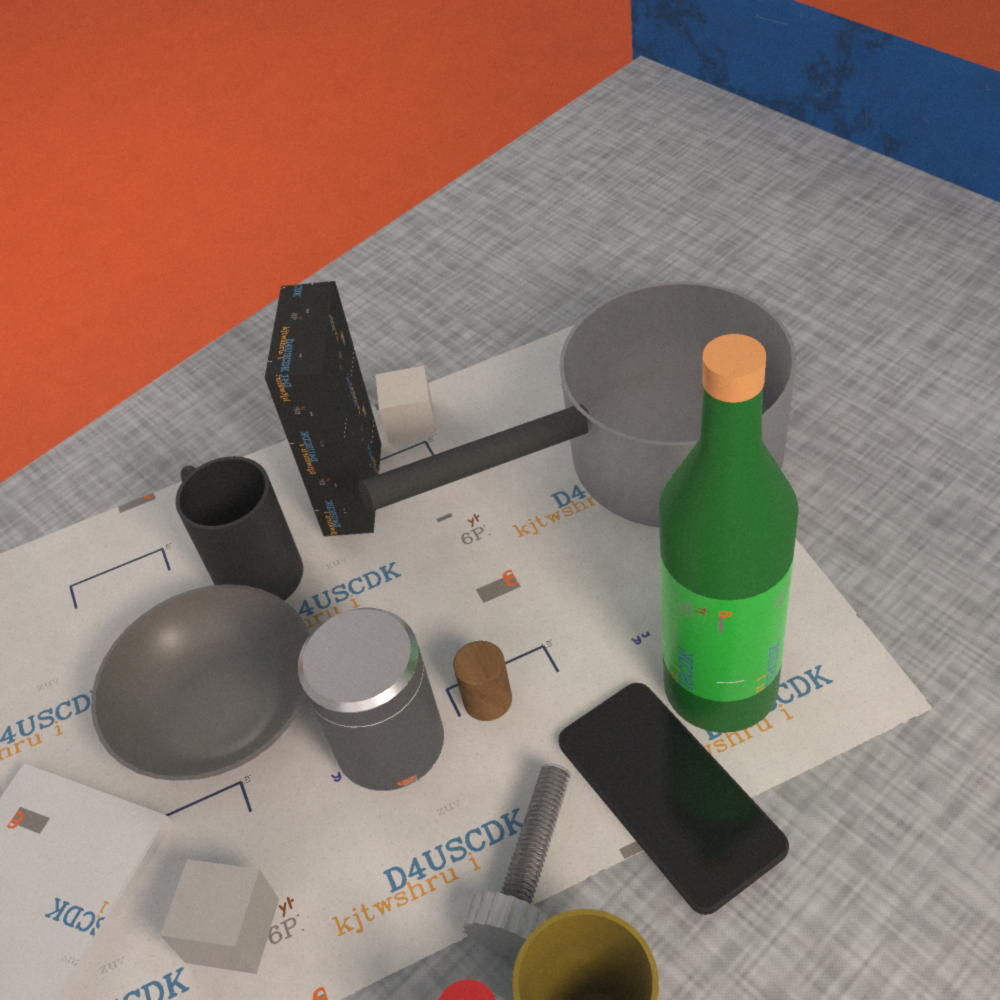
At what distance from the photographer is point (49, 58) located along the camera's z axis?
275.0cm

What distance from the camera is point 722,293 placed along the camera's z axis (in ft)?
3.03

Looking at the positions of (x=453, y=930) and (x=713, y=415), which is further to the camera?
(x=453, y=930)

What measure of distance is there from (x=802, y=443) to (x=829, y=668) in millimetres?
204

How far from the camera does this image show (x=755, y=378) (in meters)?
0.58

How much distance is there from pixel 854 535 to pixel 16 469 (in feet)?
4.77

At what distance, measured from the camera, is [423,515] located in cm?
93.8

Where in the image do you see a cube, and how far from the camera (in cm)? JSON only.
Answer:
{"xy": [405, 404], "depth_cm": 96.1}

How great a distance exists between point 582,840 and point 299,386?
13.65 inches

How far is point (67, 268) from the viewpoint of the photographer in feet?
7.33

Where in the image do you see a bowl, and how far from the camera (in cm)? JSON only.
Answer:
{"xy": [200, 683], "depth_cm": 85.7}

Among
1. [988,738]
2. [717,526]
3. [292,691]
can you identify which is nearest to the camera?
[717,526]

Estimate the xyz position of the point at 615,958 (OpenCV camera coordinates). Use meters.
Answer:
(0.062, 0.247, 0.653)

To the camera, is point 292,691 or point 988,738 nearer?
point 988,738

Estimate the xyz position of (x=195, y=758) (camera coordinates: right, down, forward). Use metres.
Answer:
(-0.205, 0.174, 0.816)

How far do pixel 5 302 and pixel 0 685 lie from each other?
149.5 cm

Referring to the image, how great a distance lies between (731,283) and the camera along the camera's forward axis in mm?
1069

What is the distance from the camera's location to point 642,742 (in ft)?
2.57

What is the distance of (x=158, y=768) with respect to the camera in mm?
796
